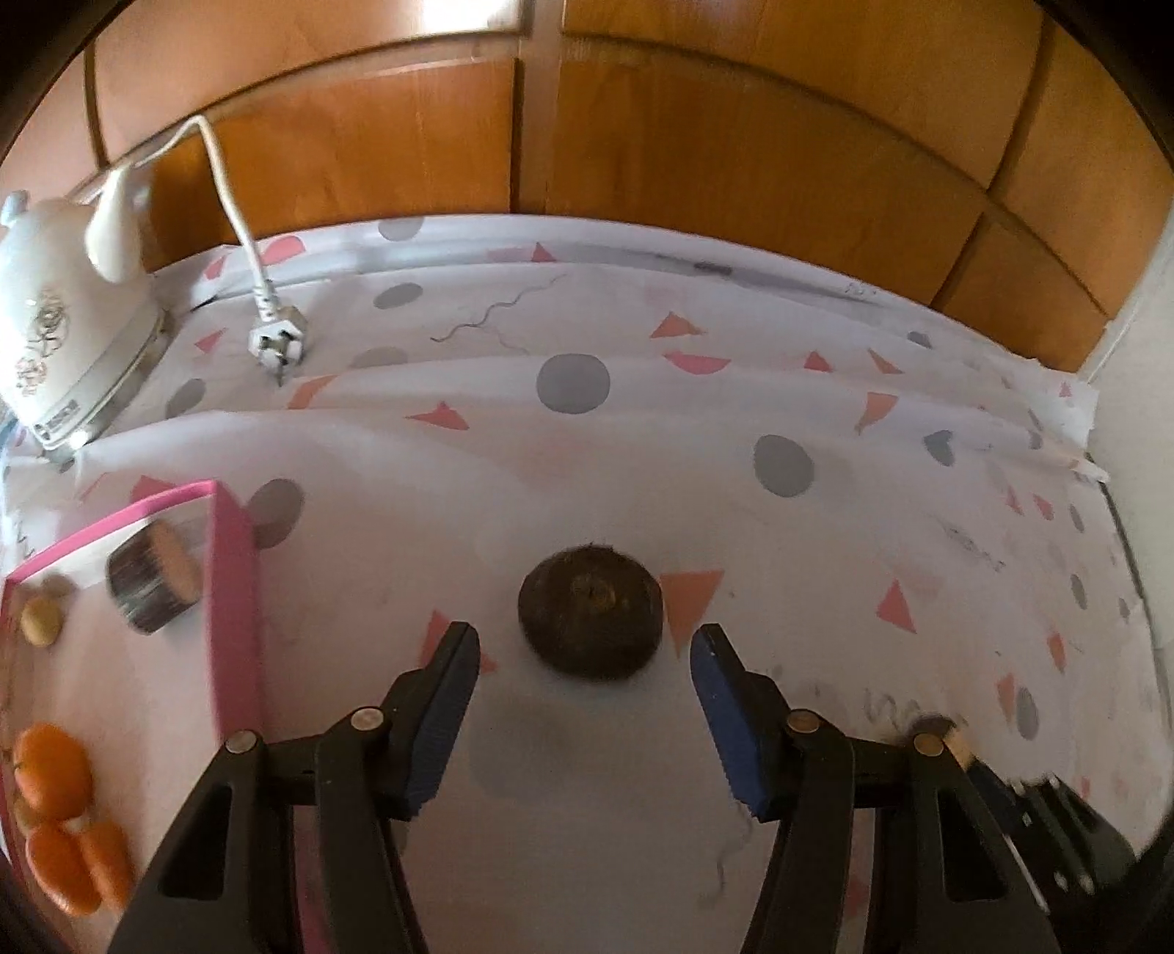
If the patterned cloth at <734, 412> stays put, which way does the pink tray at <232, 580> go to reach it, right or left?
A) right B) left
A)

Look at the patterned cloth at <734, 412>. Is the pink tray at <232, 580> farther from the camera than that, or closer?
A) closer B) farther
A)

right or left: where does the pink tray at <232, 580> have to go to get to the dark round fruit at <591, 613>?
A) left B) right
B)

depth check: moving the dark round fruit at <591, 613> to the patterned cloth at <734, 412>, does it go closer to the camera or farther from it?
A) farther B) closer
A)

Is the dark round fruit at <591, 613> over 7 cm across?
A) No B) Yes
A)

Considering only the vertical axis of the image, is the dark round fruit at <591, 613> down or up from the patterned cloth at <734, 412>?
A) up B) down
B)

